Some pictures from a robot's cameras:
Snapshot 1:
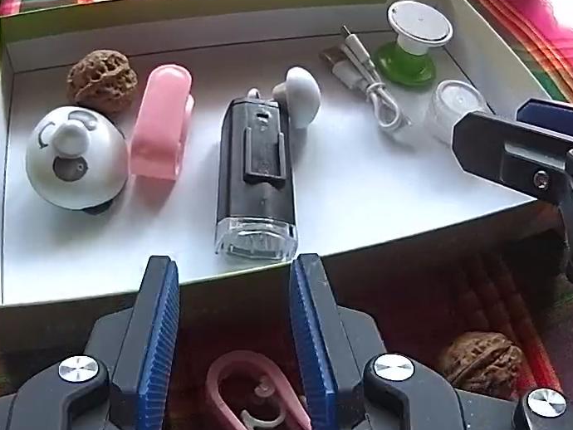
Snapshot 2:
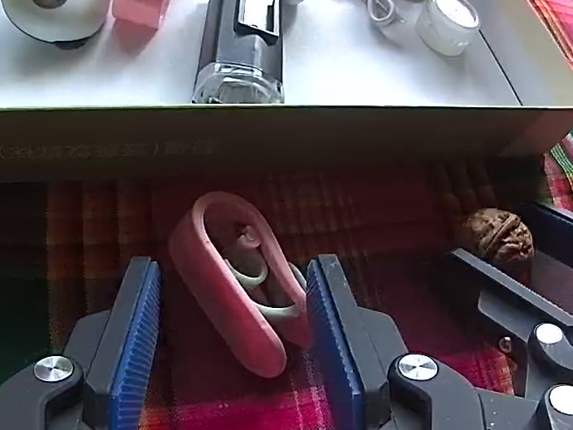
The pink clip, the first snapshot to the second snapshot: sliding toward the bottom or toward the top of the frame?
Toward the bottom
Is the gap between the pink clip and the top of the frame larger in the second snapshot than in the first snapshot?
Yes
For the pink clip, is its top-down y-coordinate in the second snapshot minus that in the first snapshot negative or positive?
Positive
